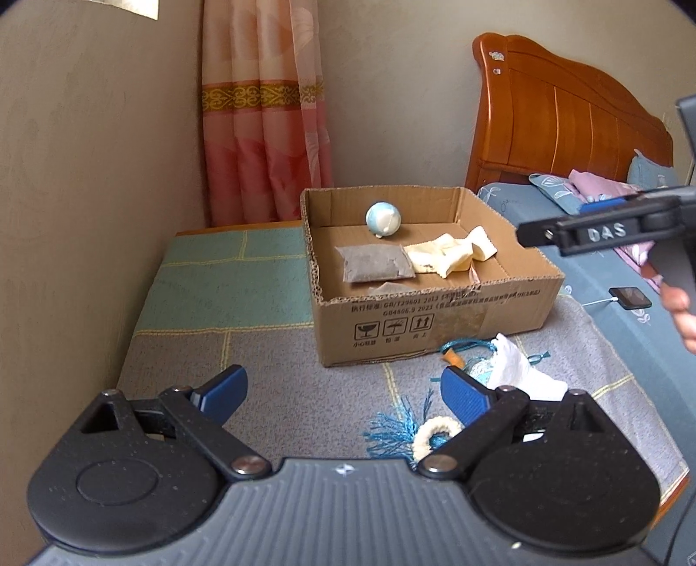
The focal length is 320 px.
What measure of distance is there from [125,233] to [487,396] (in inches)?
15.16

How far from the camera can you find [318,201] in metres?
0.433

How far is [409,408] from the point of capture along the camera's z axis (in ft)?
0.823

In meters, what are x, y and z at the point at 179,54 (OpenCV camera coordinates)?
(-0.307, -0.442, 0.422)

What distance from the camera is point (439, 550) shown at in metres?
0.037

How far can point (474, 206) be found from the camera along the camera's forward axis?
436mm

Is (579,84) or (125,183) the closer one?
(125,183)

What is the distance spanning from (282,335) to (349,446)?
130mm

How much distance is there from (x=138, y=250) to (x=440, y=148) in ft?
3.810

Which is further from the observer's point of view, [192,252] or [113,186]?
[192,252]

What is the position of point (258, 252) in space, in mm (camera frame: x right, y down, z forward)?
(-114, -53, 417)

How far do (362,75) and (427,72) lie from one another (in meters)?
0.250

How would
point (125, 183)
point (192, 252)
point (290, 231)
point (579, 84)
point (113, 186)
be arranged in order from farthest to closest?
1. point (579, 84)
2. point (290, 231)
3. point (192, 252)
4. point (125, 183)
5. point (113, 186)

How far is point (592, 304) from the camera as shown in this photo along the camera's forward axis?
0.579 metres

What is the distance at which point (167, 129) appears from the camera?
431mm

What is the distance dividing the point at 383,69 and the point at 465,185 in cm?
56.1

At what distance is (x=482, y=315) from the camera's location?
276 millimetres

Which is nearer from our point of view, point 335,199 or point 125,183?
point 125,183

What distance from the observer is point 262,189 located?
733 millimetres

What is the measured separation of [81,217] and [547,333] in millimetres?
499

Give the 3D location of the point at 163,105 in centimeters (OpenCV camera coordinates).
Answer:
(-29.1, -30.1, 39.7)

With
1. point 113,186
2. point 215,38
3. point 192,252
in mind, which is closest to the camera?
point 113,186

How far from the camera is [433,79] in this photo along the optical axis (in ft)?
3.223
